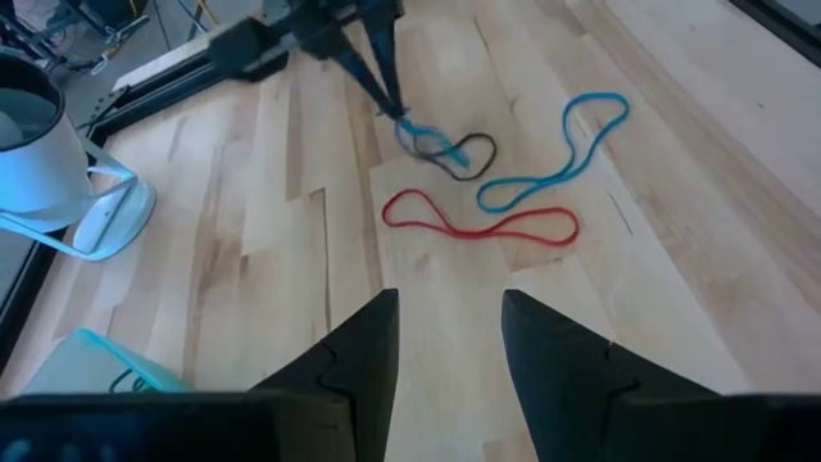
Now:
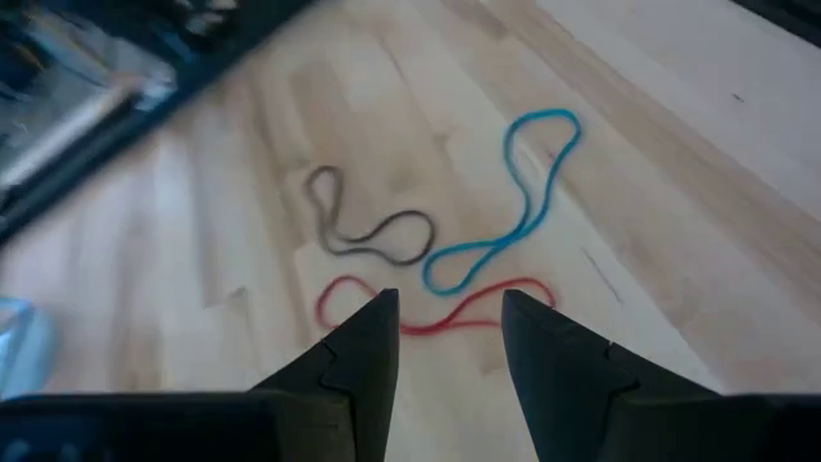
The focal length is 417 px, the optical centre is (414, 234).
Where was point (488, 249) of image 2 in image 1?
[533, 184]
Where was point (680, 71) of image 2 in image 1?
[719, 79]
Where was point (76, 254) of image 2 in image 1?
[179, 147]
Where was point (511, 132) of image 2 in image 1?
[570, 105]
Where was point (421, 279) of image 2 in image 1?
[475, 197]
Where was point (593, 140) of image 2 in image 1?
[636, 119]
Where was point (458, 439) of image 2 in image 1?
[481, 310]
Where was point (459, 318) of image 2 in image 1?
[501, 230]
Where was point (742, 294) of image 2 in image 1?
[725, 239]
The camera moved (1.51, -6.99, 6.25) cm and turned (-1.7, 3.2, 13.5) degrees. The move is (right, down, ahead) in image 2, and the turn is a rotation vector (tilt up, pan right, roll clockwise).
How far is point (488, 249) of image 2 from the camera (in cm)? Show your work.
Match in image 1: (533, 184)
Lens distortion: small
With the camera's turn undone = (533, 184) rotated by (1.7, -3.2, -13.5) degrees = (493, 149)
Parallax in y = 149 - 249 = -100 px
Pixels from centre = 149 - 234 = -85 px
Depth = (focal length * move down - pixels from centre * move ahead) / parallax = (417 * (-6.99) - (-85) * 6.25) / (-100) = (-2914.83 - (-531.25)) / (-100) = -2383.58 / (-100) = 23.8 cm
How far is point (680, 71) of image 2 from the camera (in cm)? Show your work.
Match in image 1: (719, 79)
Lens distortion: small
With the camera's turn undone = (719, 79) rotated by (1.7, -3.2, -13.5) degrees = (644, 8)
Parallax in y = 8 - 71 = -63 px
Pixels from centre = 8 - 234 = -226 px
Depth = (focal length * move down - pixels from centre * move ahead) / parallax = (417 * (-6.99) - (-226) * 6.25) / (-63) = (-2914.83 - (-1412.5)) / (-63) = -1502.33 / (-63) = 23.8 cm
